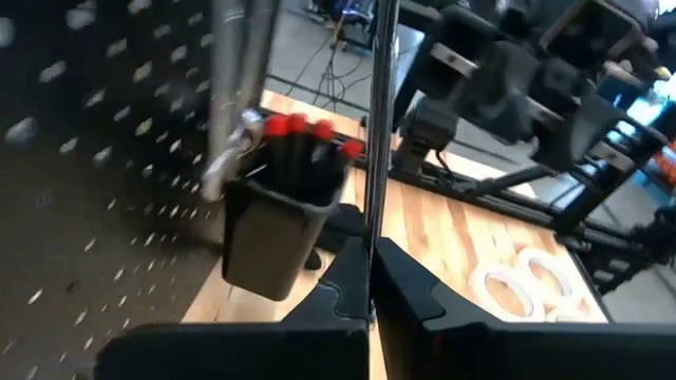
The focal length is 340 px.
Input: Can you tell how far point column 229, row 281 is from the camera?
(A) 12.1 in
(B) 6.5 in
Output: A
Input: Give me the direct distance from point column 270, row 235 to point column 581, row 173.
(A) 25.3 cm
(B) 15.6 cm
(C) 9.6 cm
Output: A
